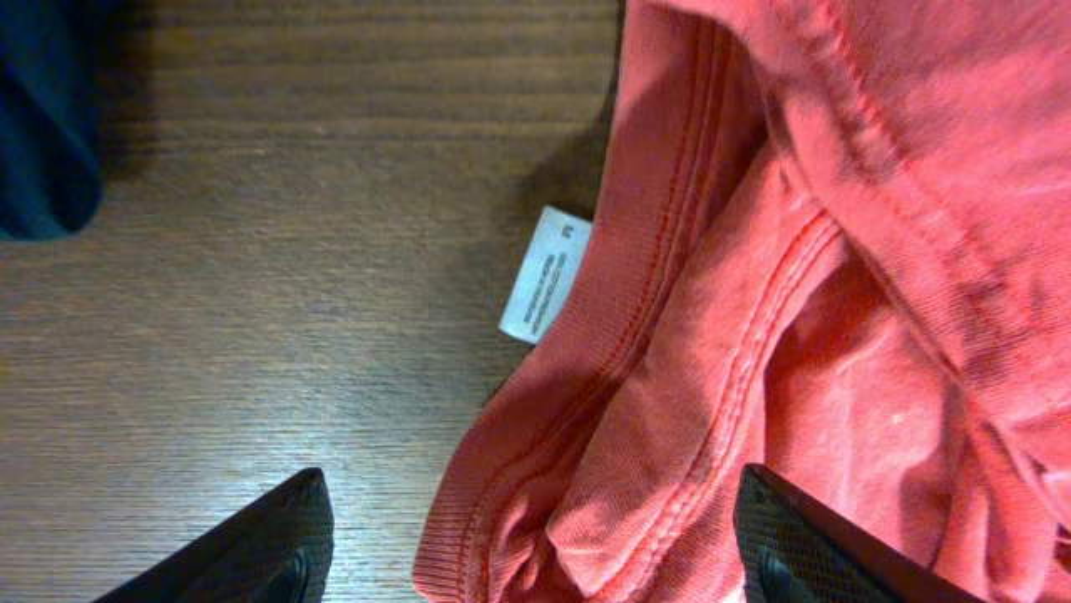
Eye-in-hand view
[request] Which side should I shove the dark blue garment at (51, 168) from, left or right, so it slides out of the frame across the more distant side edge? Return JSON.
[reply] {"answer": "left"}
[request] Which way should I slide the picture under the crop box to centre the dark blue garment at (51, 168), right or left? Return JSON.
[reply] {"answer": "right"}
